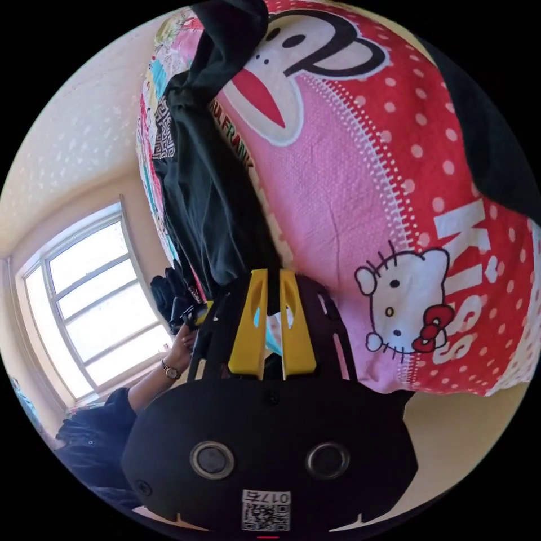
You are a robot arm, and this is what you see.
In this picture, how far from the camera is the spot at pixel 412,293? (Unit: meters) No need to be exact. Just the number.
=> 0.07
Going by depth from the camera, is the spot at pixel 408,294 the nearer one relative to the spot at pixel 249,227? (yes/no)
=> Yes.
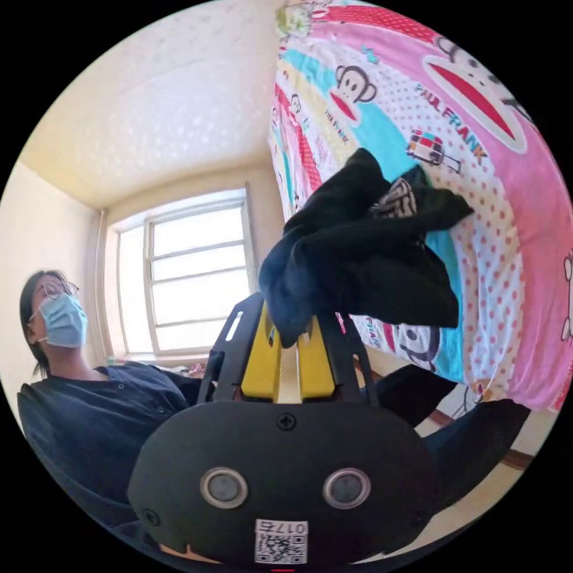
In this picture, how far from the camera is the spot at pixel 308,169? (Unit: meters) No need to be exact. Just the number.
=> 0.56
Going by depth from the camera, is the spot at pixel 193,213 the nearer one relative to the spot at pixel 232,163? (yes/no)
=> No.
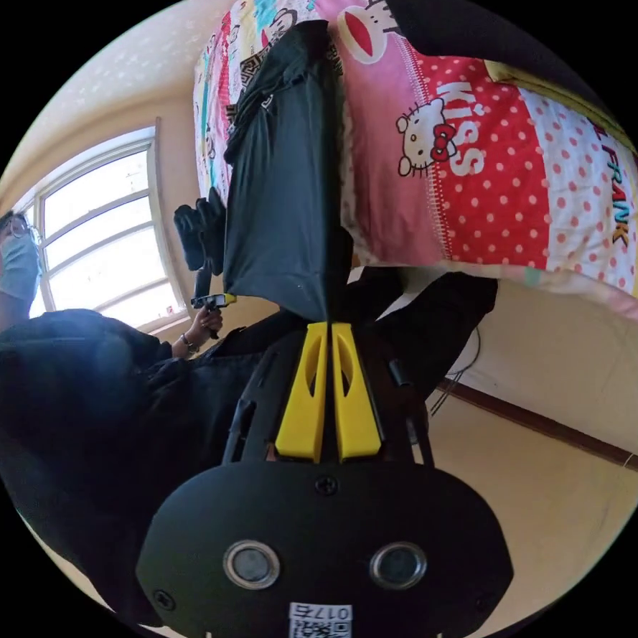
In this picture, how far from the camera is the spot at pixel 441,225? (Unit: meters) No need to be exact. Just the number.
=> 0.16
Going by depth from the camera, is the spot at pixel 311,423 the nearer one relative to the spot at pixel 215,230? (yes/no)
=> Yes.
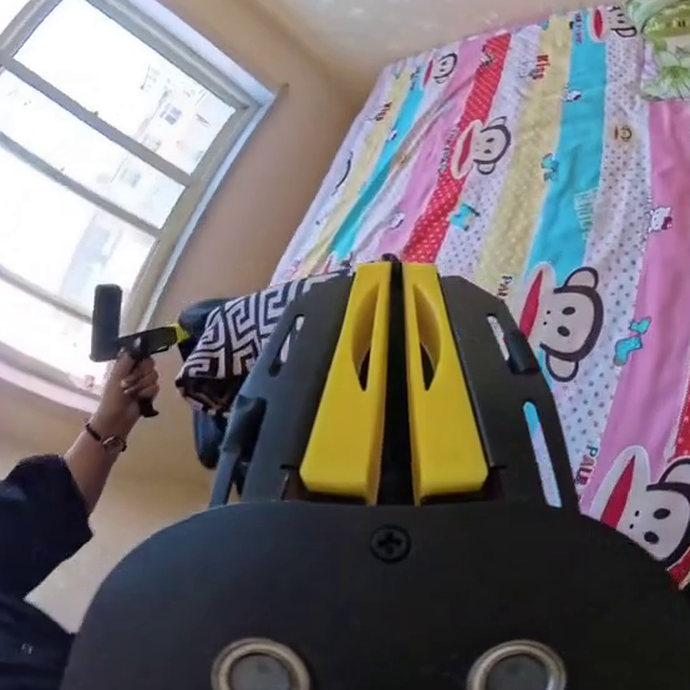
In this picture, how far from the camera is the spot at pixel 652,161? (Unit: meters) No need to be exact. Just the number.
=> 0.39
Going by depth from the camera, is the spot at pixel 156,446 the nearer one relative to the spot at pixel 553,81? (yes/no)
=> No.
